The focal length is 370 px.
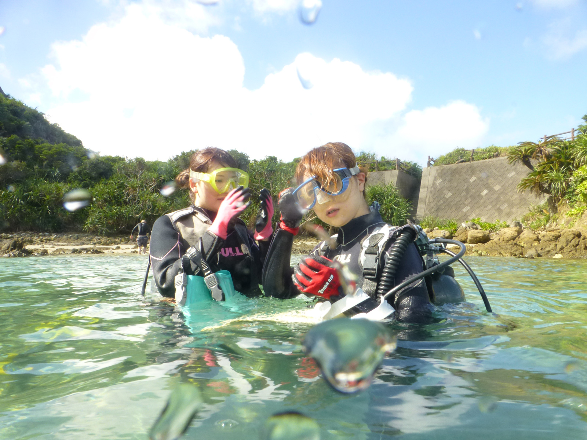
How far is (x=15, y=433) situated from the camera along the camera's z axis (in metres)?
1.01

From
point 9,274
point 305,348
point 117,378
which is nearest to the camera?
point 305,348

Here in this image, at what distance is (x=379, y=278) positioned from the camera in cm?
205

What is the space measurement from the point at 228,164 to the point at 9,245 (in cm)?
947

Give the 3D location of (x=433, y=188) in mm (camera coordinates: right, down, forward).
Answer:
(8125, -1826, 21812)

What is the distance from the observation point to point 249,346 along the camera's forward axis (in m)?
1.81

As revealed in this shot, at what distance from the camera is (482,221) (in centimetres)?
1909

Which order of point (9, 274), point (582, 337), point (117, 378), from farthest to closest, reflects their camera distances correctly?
point (9, 274) > point (582, 337) > point (117, 378)

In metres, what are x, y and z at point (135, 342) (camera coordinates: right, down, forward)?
(-0.83, 0.64, 1.96)

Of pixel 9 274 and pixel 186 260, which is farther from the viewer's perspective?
pixel 9 274

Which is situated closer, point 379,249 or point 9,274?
point 379,249

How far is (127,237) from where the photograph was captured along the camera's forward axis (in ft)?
51.9

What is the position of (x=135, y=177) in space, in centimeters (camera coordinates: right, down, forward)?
(-756, -203, 1797)

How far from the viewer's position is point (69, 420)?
3.57ft

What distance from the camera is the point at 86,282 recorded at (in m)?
4.87

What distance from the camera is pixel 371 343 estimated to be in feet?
2.91

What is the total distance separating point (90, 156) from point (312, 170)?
24.0m

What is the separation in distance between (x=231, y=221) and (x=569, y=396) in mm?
2094

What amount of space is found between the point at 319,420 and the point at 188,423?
0.36 meters

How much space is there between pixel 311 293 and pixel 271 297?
0.86 metres

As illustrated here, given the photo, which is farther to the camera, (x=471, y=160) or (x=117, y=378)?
(x=471, y=160)

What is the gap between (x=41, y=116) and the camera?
3141 cm

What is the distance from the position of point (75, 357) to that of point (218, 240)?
112cm
